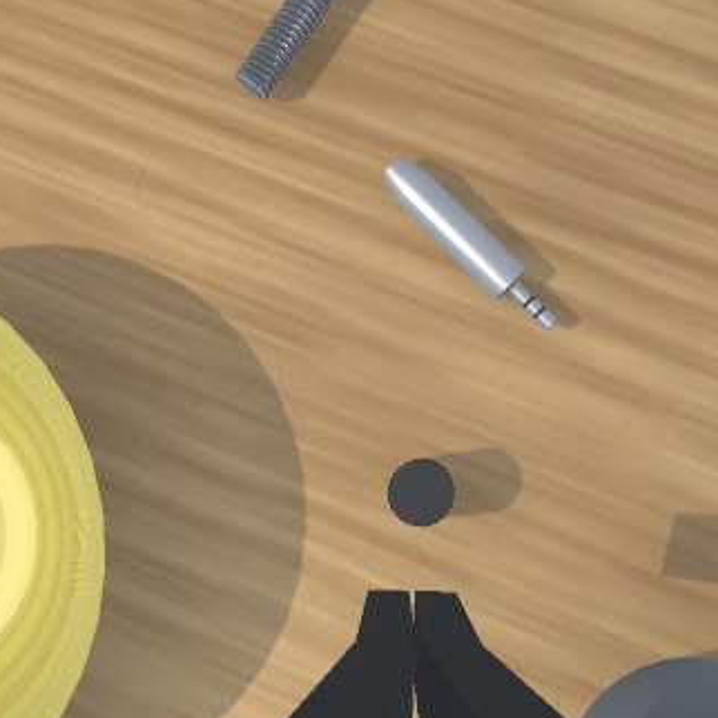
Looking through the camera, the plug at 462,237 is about 9 inches away.
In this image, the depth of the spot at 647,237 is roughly 9 inches.
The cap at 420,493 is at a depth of 8 inches.
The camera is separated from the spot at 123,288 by 9 inches.
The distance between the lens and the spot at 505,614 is 9 inches.
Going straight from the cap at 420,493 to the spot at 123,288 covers 4 inches.
